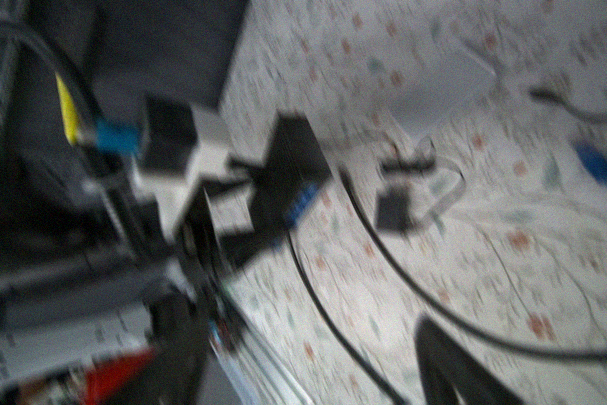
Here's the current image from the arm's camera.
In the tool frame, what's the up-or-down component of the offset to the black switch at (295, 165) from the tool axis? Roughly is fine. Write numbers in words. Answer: up by one inch
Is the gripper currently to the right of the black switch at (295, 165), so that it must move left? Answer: yes
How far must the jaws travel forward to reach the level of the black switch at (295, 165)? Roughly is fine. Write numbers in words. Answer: four inches
